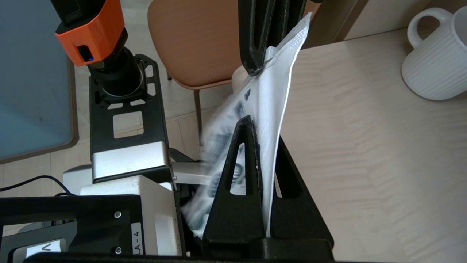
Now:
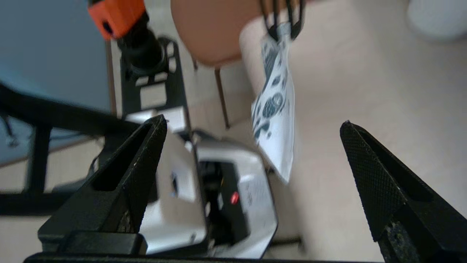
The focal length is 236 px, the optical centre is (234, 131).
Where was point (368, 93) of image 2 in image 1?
[369, 153]
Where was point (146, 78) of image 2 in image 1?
[120, 103]
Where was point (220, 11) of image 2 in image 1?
[203, 29]
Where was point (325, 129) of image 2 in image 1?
[329, 192]
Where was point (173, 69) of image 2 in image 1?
[152, 94]
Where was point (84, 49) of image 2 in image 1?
[42, 50]
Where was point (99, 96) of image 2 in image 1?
[58, 104]
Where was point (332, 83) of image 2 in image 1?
[333, 140]
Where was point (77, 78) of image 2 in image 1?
[31, 84]
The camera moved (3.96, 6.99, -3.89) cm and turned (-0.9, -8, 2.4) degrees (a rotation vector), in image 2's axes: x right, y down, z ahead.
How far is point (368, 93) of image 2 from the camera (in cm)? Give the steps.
Match in image 1: (369, 153)
Lens distortion: small
Without the rotation = (369, 153) rotated by (0.9, 8, -2.4) degrees = (417, 144)
Parallax in y = 144 - 93 = 51 px
Pixels from centre = 144 - 131 = 13 px
Depth = (focal length × move down - pixels from centre × move ahead) / parallax = (236 × 6.99 - 13 × (-3.89)) / 51 = (1649.64 - (-50.57)) / 51 = 1700.21 / 51 = 33.3 cm
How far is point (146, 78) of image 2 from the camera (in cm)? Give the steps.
Match in image 1: (120, 103)
Lens distortion: small
Without the rotation = (120, 103) rotated by (0.9, 8, -2.4) degrees = (157, 105)
Parallax in y = 105 - 78 = 27 px
Pixels from centre = 105 - 131 = -26 px
Depth = (focal length × move down - pixels from centre × move ahead) / parallax = (236 × 6.99 - (-26) × (-3.89)) / 27 = (1649.64 - 101.14) / 27 = 1548.5 / 27 = 57.4 cm
